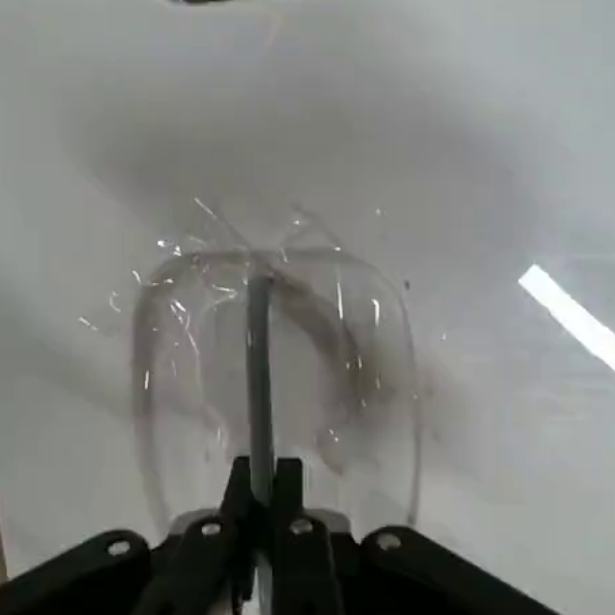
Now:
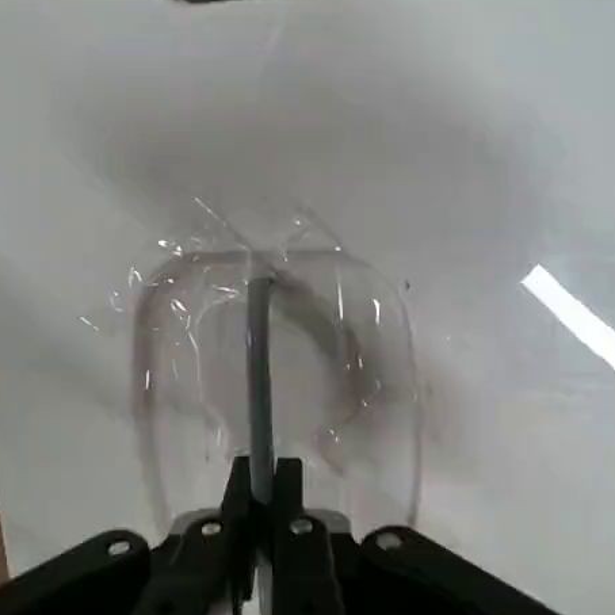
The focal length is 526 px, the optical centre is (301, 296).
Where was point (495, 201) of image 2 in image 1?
[491, 204]
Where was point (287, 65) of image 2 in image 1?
[287, 70]
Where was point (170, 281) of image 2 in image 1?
[169, 281]
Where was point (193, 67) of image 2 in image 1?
[193, 72]
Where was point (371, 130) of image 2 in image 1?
[370, 135]
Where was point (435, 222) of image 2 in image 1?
[433, 225]
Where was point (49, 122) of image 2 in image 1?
[50, 126]
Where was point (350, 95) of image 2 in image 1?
[348, 100]
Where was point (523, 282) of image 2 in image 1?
[520, 282]
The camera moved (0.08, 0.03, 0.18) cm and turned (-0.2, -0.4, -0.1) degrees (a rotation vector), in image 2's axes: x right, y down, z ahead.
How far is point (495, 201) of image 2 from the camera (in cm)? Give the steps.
Match in image 1: (491, 204)
Lens distortion: small
Corrected for the turn = (491, 204) rotated by (0.2, 0.4, 0.1) degrees = (495, 202)
Parallax in y = 202 - 201 = 1 px, too small to triangulate
Depth ≈ 15.6 cm
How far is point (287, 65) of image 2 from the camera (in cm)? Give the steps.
Match in image 1: (287, 70)
Lens distortion: small
Corrected for the turn = (287, 70) rotated by (0.2, 0.4, 0.1) degrees = (291, 68)
Parallax in x = 291 - 287 = 4 px, too small to triangulate
Depth ≈ 15.2 cm
